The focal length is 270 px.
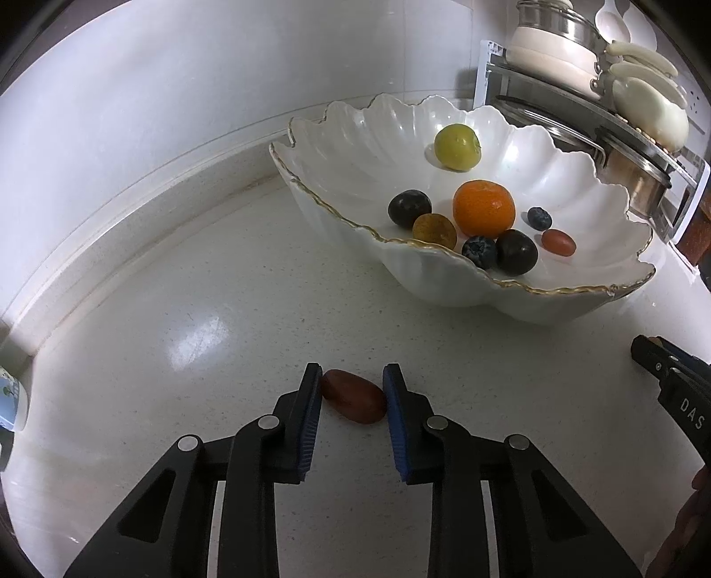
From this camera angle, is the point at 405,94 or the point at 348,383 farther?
the point at 405,94

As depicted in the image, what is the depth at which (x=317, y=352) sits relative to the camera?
139mm

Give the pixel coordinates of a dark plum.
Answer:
(409,208)

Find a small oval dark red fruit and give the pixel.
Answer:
(353,396)

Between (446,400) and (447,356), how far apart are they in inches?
0.94

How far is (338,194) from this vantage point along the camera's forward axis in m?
0.182

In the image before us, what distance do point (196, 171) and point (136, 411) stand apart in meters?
0.208

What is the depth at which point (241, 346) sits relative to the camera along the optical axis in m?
0.143

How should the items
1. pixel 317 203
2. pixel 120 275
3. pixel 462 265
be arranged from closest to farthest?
1. pixel 462 265
2. pixel 317 203
3. pixel 120 275

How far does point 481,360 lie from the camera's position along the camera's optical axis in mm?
130

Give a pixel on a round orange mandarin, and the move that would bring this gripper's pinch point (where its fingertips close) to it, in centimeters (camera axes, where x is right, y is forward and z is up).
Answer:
[484, 208], offset (8.3, 1.9, 9.3)

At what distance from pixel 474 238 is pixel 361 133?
15.4 centimetres

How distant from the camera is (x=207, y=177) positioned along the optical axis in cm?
21.3

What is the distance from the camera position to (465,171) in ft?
0.766

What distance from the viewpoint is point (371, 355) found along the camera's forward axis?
0.137 meters

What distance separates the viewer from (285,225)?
0.677 ft

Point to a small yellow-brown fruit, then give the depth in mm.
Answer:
(435, 229), 151 mm

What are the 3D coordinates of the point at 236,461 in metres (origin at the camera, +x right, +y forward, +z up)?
(-0.030, 0.057, -0.041)

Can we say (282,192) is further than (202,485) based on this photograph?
Yes

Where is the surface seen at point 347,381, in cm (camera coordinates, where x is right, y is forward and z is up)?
(-0.2, 11.4, -3.4)

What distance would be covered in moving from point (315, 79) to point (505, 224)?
0.808ft

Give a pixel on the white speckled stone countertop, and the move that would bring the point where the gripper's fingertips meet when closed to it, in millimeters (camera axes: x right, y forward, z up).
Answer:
[213,284], offset (-97, 42, 47)

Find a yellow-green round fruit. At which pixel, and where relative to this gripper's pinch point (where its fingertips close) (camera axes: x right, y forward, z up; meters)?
(458, 141), offset (0.099, 0.077, 0.184)
